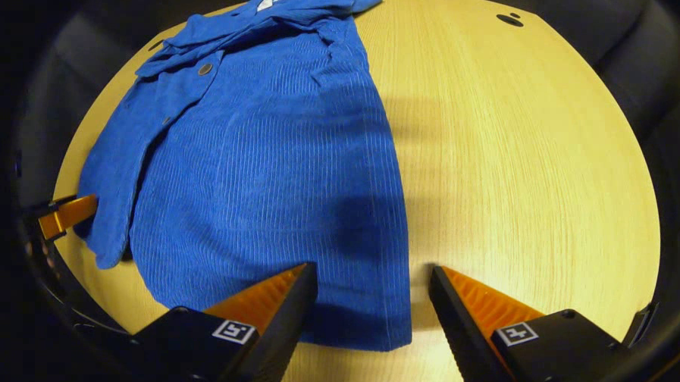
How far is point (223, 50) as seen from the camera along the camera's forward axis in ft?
0.798

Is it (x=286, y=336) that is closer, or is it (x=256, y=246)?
(x=286, y=336)

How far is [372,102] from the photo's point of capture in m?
0.181

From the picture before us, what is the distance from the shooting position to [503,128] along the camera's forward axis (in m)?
0.172

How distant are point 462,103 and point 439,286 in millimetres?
176

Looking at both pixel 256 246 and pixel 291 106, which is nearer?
pixel 256 246

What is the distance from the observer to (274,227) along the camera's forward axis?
0.154 metres

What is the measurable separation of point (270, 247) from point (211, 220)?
53mm

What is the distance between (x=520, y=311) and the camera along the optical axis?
77 millimetres

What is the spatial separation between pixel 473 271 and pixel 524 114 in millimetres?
178

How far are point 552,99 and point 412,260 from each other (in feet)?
0.869

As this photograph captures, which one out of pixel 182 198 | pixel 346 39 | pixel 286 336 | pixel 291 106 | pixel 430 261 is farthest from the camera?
pixel 346 39

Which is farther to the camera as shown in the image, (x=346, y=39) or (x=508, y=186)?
(x=346, y=39)

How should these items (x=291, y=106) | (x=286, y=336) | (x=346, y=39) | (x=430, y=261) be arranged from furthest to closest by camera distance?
(x=346, y=39) > (x=291, y=106) > (x=430, y=261) > (x=286, y=336)

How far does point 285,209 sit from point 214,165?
0.076 m

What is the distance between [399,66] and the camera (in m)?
0.212

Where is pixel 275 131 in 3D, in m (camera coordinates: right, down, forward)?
(-0.052, -0.053, 0.182)

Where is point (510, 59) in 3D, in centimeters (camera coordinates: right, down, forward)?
(21.7, -19.3, 20.9)

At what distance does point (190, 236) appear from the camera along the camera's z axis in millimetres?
151

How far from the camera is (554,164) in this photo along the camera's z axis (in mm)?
154

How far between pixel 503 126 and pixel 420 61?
120mm

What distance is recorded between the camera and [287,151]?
17.5 cm

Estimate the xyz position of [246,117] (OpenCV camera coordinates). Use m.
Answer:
(-0.083, -0.072, 0.193)
